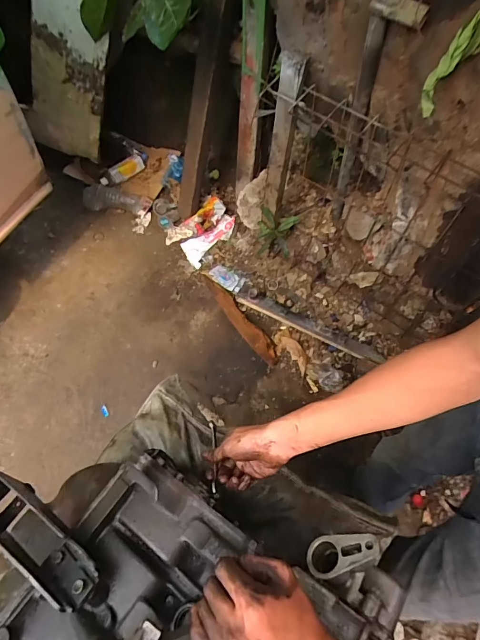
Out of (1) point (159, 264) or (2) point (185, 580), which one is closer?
(2) point (185, 580)

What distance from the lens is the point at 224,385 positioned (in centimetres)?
126.2

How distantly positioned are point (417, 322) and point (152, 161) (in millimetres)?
1288

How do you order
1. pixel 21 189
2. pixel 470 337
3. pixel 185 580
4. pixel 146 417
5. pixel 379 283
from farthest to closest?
pixel 379 283
pixel 21 189
pixel 146 417
pixel 185 580
pixel 470 337

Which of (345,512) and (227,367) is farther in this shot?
(227,367)

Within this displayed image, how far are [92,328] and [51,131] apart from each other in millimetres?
854

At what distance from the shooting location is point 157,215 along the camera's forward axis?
5.039 ft

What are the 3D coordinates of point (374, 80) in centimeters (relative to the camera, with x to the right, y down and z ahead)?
(28.5, -50.6, 78.6)

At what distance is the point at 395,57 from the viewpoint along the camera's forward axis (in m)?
0.72

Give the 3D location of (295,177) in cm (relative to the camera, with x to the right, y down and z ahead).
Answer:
(19.1, -49.5, 129.3)

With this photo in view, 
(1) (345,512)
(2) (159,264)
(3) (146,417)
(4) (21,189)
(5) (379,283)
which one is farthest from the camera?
(2) (159,264)

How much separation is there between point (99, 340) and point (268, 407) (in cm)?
60.8

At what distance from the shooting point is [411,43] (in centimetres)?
68.4

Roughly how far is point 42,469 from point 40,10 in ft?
5.00

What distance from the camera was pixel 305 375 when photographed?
1.27 metres

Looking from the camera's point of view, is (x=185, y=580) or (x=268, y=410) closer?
(x=185, y=580)

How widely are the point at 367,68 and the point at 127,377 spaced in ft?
3.53

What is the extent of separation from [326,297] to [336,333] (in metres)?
0.14

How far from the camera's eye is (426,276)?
1.10 metres

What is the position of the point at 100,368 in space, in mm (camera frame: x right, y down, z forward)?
(-466, 163, 1238)

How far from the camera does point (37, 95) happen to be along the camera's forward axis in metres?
1.38

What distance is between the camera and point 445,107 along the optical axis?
730mm

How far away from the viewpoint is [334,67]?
32.79 inches
